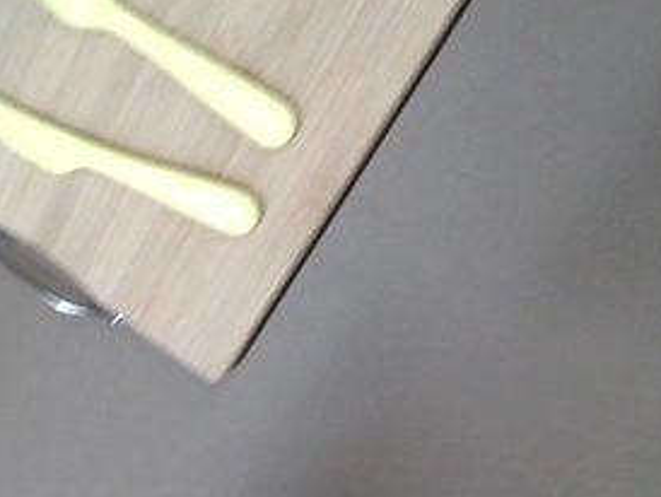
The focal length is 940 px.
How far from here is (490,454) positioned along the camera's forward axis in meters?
0.47

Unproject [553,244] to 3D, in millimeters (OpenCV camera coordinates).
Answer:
(103, -1, 443)

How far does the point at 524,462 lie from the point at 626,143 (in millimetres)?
162

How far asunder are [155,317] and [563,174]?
0.22 meters

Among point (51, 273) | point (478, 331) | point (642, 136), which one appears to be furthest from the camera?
point (51, 273)

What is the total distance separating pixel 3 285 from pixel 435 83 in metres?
0.27

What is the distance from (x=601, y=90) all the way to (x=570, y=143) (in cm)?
2.6

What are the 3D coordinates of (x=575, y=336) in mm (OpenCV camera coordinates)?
(116, 43, 450)

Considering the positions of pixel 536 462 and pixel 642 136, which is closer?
pixel 642 136

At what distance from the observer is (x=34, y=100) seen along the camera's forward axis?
0.48 metres

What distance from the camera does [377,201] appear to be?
46.1cm

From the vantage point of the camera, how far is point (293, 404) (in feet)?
1.63

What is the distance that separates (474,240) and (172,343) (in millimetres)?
168

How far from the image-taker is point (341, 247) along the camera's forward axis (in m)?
0.47

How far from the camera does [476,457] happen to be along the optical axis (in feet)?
1.56

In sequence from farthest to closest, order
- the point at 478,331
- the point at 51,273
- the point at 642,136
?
the point at 51,273 > the point at 478,331 > the point at 642,136

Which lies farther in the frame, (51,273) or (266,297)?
(51,273)

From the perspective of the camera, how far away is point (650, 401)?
447 millimetres

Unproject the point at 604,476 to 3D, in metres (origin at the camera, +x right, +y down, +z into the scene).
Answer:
(0.135, 0.113, 0.460)

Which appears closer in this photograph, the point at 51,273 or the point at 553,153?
the point at 553,153

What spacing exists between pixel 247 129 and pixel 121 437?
0.20 metres

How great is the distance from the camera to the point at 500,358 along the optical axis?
0.46m

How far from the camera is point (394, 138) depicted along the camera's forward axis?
452 millimetres
